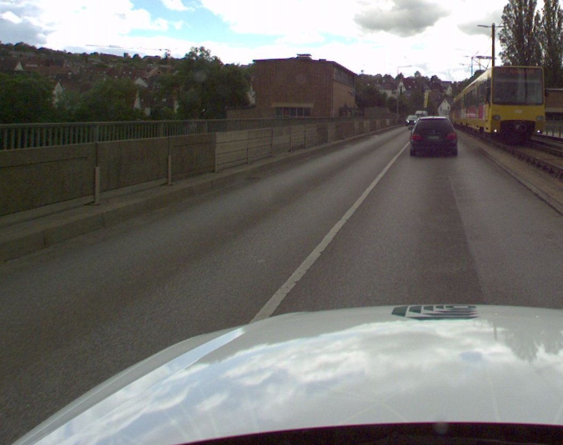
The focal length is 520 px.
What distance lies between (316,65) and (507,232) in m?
68.7

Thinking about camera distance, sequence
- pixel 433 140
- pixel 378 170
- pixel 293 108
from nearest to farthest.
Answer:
pixel 378 170
pixel 433 140
pixel 293 108

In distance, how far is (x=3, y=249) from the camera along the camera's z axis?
6620 mm

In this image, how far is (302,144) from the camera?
20.2 m

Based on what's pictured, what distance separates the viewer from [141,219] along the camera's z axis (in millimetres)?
8823

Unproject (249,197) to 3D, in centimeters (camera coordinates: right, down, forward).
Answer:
(-55, -48, 1065)

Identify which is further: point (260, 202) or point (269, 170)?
point (269, 170)

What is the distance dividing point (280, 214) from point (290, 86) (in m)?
67.2

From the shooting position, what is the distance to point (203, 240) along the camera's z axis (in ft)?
23.6

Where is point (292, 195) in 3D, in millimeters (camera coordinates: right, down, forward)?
(263, -521, 10620)

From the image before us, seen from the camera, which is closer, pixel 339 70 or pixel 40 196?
pixel 40 196

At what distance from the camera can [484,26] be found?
41.0m

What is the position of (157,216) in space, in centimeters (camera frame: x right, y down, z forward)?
(-183, -15, 915)

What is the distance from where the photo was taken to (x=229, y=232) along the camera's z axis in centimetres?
763

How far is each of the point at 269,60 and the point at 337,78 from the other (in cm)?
1029

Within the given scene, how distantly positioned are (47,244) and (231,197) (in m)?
4.00

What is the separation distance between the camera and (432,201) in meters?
8.98

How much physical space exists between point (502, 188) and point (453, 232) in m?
4.11

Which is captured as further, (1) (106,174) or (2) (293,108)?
(2) (293,108)

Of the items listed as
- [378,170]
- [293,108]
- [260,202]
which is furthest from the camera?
[293,108]

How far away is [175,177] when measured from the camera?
1104 cm

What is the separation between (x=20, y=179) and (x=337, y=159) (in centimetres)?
1197

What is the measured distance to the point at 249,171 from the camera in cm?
1351
